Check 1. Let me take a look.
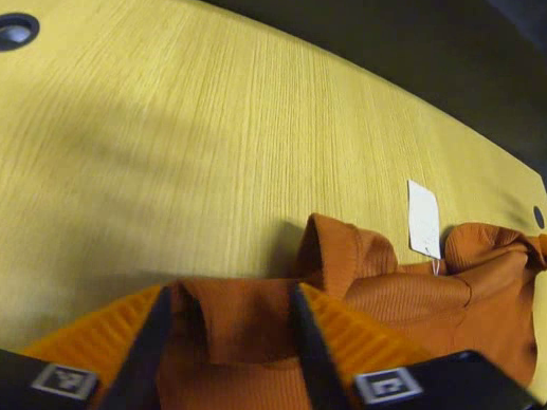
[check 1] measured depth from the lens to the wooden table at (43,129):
172 mm
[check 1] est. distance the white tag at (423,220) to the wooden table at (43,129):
320 mm
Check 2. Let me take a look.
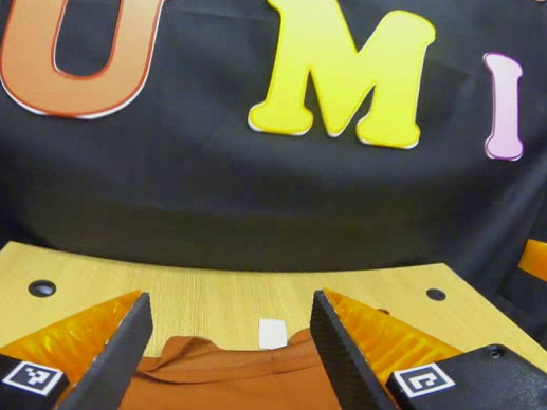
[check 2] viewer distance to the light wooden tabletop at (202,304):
560 mm
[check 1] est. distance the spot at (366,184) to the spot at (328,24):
186 mm
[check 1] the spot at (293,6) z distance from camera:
275 mm
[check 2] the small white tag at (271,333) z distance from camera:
522 mm
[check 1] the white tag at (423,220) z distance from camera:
299 mm
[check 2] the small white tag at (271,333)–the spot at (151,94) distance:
474 mm
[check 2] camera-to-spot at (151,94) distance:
470 mm
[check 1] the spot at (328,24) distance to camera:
292 mm
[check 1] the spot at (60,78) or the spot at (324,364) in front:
the spot at (324,364)
